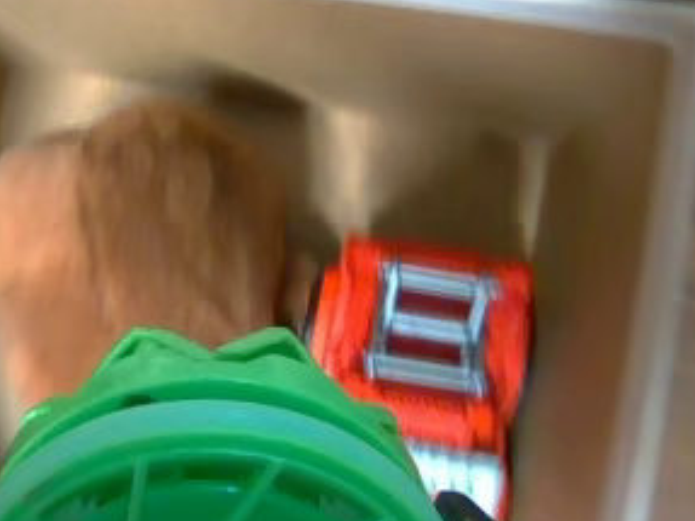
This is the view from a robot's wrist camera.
1. distance camera point (391, 44)
Report lengths in centimetres.
Point (391, 44) sits about 18.8 cm away.
2. Please compare point (449, 432) and point (357, 519) and say which is nearer to the camera.
The closer one is point (357, 519).
3. please estimate depth for point (638, 296)
Report lengths in centimetres.
Around 16.3 cm.
4. From where this photo was taken, how far away is point (594, 313) in centimetres?
18.8 cm from the camera.
5. the depth at point (524, 59) in centimetres?
Maybe 18.7 cm.
6. If I'm looking through this camera, how far away is point (417, 338) in centimetres?
Point (417, 338) sits about 19.1 cm away.
7. Q: distance between point (524, 59) and point (594, 313) in centimetres?
Around 5.9 cm, point to point.
